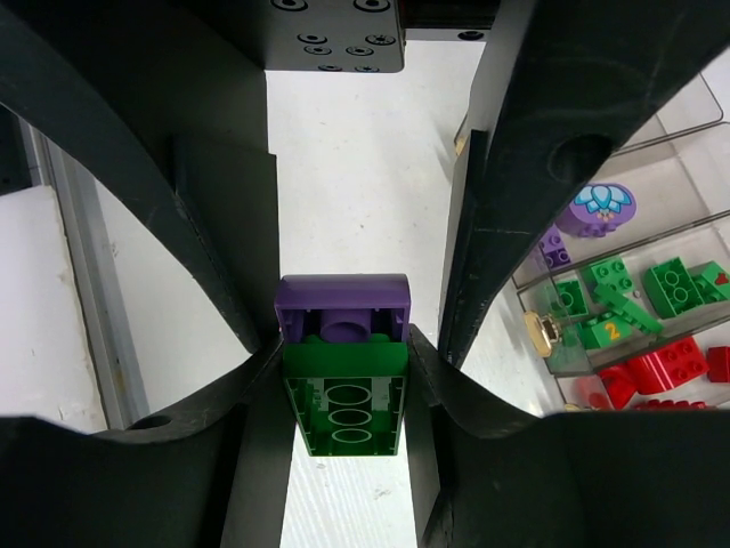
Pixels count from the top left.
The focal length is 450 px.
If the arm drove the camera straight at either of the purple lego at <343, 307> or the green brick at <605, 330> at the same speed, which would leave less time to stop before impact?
the purple lego
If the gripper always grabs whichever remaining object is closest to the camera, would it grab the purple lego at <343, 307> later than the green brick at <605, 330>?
no
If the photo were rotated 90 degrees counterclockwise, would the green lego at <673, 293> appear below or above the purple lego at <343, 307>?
above
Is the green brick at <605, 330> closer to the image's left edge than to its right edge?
no
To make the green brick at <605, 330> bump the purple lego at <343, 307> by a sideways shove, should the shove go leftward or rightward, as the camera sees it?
leftward
